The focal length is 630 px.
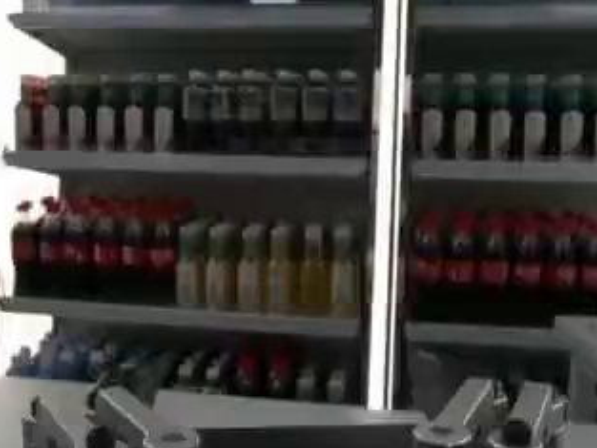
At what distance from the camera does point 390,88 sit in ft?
4.151

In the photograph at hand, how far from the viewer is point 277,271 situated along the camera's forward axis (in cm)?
143.8

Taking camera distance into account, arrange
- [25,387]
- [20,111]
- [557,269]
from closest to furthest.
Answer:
[25,387] < [557,269] < [20,111]

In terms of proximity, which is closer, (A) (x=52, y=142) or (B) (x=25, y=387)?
(B) (x=25, y=387)

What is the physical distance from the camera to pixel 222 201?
1.775m

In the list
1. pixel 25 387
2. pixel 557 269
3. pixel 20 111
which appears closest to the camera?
pixel 25 387

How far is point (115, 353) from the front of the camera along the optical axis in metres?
1.547

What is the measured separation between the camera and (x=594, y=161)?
1.396 m

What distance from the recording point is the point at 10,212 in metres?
2.182

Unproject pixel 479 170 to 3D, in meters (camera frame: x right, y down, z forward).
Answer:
(0.389, -0.114, 1.384)

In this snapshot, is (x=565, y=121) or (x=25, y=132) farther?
(x=25, y=132)

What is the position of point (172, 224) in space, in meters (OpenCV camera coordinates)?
(-0.302, 0.001, 1.499)

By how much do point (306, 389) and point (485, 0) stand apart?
96.0cm

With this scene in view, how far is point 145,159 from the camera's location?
146.5cm

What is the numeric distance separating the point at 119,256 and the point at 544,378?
103.3 cm

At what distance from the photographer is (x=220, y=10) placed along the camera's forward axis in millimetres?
1451

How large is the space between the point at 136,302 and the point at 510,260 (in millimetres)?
854

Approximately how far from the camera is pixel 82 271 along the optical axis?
150.9 centimetres

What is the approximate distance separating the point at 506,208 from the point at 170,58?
39.10 inches

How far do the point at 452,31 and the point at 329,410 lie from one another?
1.034 meters

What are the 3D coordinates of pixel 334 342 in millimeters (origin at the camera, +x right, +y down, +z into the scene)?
(89, 299, 1598)

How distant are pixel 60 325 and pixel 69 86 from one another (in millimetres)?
677

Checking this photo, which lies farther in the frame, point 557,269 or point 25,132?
point 25,132
